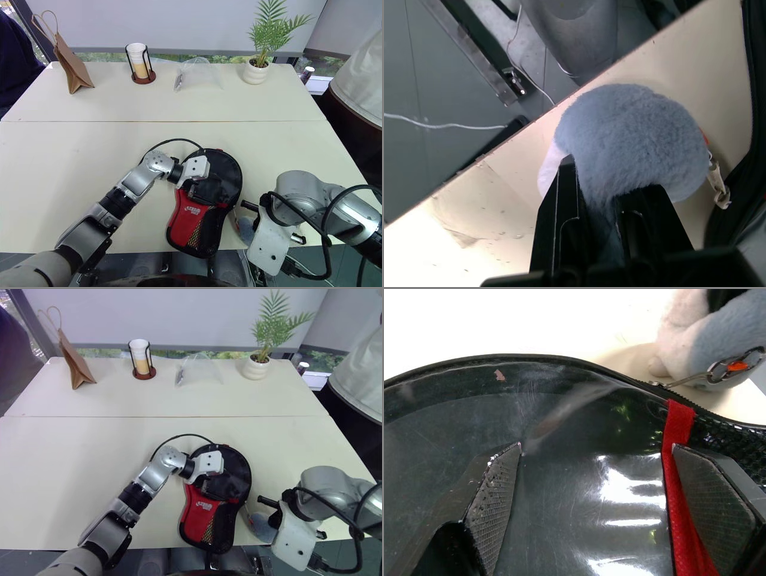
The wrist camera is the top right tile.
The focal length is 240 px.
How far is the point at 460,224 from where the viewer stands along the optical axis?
0.528ft

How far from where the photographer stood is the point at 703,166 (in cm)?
7.4

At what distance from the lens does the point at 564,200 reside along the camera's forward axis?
0.214ft

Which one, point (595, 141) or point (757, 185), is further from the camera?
point (757, 185)

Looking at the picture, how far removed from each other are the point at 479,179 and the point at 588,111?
10.0cm

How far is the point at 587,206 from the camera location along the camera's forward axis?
66mm

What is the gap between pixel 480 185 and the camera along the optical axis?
0.492 feet

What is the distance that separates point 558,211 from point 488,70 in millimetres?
786

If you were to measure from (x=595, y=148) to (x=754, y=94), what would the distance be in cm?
10.9

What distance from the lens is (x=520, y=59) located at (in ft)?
2.59

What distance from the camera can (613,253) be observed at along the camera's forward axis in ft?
0.20

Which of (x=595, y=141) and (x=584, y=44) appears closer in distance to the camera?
(x=595, y=141)

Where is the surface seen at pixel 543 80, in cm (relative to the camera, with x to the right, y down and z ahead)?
(-9.7, -21.8, 81.1)

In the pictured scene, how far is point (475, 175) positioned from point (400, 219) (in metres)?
0.07

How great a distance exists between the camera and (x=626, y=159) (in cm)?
6.6

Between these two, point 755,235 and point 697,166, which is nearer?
point 697,166

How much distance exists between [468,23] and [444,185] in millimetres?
788

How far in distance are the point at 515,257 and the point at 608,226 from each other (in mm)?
129

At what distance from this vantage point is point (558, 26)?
0.23m

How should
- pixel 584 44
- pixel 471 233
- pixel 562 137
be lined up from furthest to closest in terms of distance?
pixel 584 44 → pixel 471 233 → pixel 562 137

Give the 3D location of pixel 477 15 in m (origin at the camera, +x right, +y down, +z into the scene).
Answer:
(-0.307, -0.416, 0.757)

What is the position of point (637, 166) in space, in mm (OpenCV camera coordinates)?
(18, 6, 65)

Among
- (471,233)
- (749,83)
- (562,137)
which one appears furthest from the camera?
(471,233)
